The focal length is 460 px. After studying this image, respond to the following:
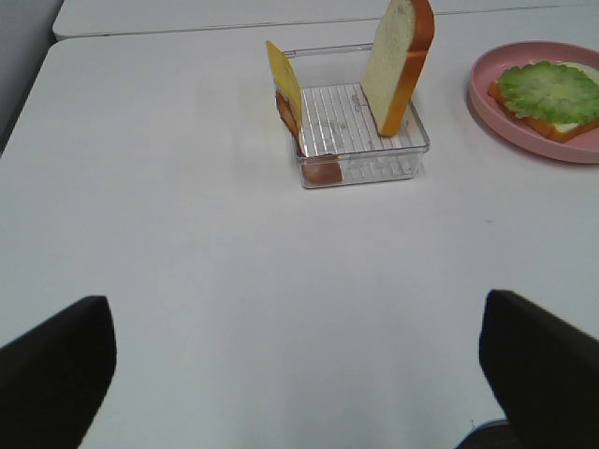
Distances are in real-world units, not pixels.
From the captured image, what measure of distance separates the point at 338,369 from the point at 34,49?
24.30 inches

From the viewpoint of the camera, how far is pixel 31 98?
1.915 feet

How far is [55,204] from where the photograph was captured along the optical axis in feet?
1.543

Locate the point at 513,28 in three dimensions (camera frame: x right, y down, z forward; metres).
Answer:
(0.315, -0.256, 0.681)

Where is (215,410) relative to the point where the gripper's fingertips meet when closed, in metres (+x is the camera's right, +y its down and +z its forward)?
(-0.060, 0.119, 0.219)

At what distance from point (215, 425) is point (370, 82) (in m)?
0.402

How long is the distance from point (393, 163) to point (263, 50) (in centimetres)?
29.0

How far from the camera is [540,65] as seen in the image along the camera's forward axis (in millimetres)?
572

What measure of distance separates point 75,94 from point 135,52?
11.0 cm

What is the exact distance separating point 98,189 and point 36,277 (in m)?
0.109

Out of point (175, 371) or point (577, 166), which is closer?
point (175, 371)

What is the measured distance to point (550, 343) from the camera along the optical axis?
0.093 meters

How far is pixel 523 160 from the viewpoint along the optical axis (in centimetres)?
50.6

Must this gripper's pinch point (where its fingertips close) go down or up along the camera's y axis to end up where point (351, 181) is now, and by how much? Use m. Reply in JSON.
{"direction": "up", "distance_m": 0.055}

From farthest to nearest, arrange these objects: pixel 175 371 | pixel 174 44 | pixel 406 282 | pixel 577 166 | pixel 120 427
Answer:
pixel 174 44
pixel 577 166
pixel 406 282
pixel 175 371
pixel 120 427

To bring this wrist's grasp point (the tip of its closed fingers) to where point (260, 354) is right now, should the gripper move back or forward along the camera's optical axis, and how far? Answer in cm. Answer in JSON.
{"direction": "forward", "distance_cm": 24.6}

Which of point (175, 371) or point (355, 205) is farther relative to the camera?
point (355, 205)

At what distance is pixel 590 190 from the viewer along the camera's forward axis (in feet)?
1.562

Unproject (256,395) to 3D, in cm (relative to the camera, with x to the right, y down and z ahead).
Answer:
(-3.1, 14.3, 34.7)

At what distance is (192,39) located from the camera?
0.669m

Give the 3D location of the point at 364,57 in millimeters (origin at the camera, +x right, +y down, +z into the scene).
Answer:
(83, -182, 575)

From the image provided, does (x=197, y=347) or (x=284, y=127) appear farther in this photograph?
(x=284, y=127)

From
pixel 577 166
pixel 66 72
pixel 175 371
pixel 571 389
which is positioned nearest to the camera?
pixel 571 389

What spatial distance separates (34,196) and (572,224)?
535 mm

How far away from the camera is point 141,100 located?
57.9 cm

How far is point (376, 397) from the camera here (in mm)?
345

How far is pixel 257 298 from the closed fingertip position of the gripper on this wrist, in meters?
0.284
